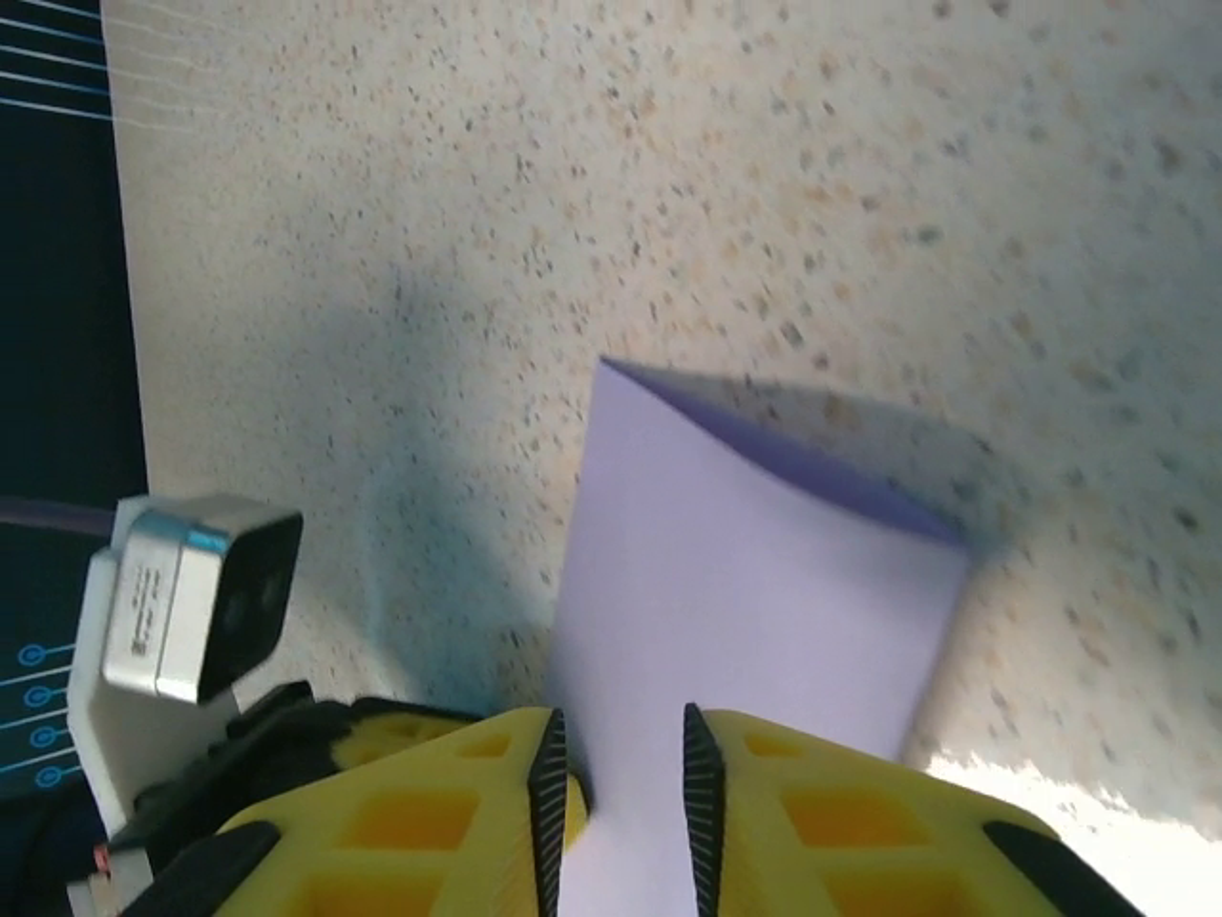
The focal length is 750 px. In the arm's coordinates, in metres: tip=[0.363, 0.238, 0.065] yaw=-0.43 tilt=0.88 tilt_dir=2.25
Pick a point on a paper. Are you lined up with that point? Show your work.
Paper: pixel (749, 577)
Spot straight below the gripper: (862, 638)
Error right in the picture ~ -0.025 m
Error up in the picture ~ 0.006 m
Picture right, in the arm's axes = (cos(yaw), sin(yaw)) = (cos(-0.43), sin(-0.43)) = (0.909, -0.417)
Picture up, in the arm's axes = (-sin(yaw), cos(yaw)) = (0.417, 0.909)
Move = error right * picture right + error up * picture up = -0.025 * (0.909, -0.417) + 0.006 * (0.417, 0.909) = (-0.020, 0.016) m
Goal = tip + move = (0.363, 0.238) + (-0.020, 0.016) = (0.343, 0.254) m
Distance to move = sqrt((-0.020)**2 + 0.016**2) = 0.026 m
Lined up (within 0.02 m)? 0.026 >= 0.02, so no
